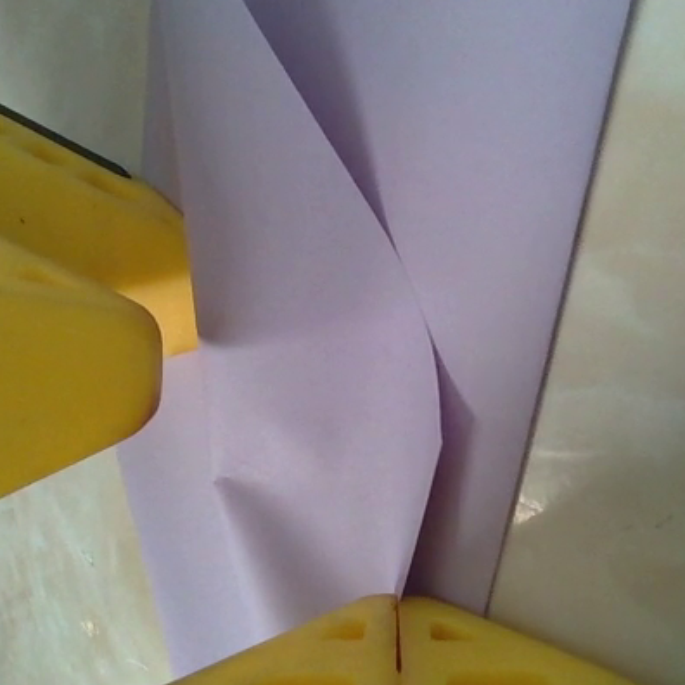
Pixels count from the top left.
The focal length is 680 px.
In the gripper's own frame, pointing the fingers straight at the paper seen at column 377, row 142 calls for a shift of 0.2 cm to the left and 6.1 cm up.
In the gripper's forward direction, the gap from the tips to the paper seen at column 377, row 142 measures 2.5 cm.
